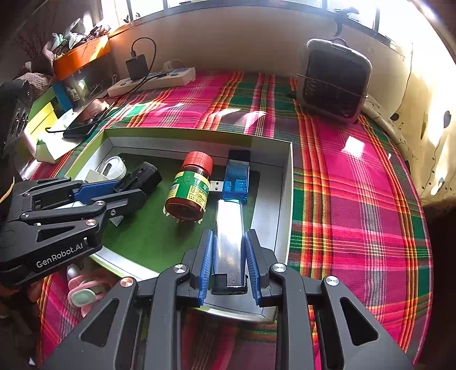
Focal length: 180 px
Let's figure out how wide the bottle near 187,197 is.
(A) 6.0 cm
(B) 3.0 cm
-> B
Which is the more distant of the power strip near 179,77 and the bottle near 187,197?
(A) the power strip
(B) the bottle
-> A
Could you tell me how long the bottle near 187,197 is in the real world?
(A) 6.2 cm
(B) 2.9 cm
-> A
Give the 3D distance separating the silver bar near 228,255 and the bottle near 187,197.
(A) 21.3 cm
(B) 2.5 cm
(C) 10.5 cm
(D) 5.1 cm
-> D
